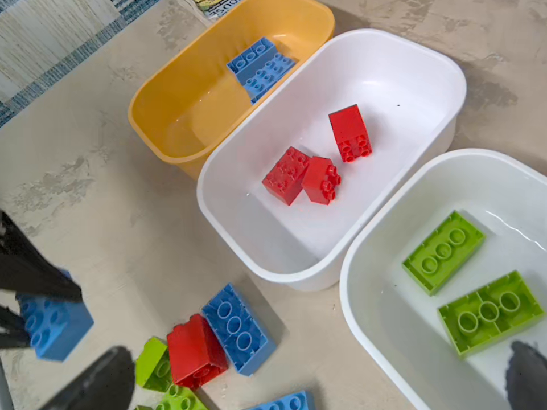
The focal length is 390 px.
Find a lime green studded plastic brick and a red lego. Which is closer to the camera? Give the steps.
Lime green studded plastic brick: pixel (483, 317), depth ≈ 26.9 cm
Red lego: pixel (198, 362), depth ≈ 29.9 cm
Depths: 26.9 < 29.9
Closer to the camera: lime green studded plastic brick
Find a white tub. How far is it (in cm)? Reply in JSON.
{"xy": [369, 68], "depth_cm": 43.0}
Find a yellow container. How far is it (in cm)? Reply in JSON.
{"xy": [191, 103], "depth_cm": 51.0}
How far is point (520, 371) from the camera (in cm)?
8.9
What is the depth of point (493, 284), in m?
0.279
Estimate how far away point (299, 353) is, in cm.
31.3
